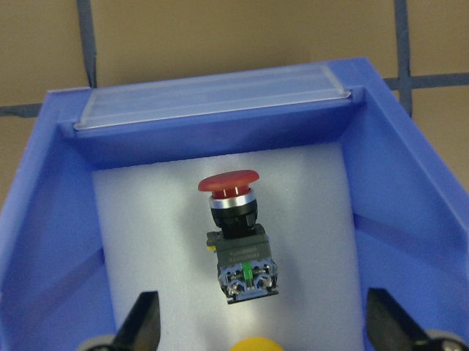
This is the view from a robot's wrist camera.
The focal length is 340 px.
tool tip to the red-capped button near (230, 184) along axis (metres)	0.05
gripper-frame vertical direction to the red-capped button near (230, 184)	up
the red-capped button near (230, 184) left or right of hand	left
